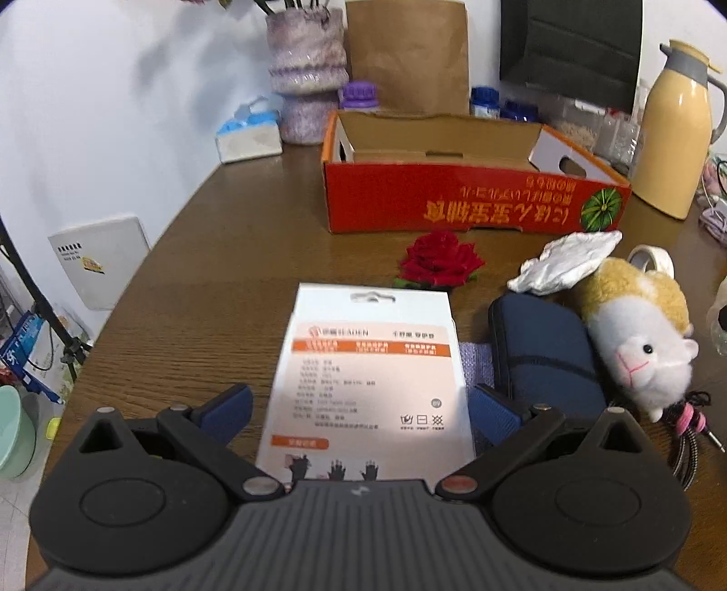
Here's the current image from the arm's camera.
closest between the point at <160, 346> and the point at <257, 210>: The point at <160, 346>
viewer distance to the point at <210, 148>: 61.2 cm
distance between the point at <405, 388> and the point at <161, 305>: 21.1 cm
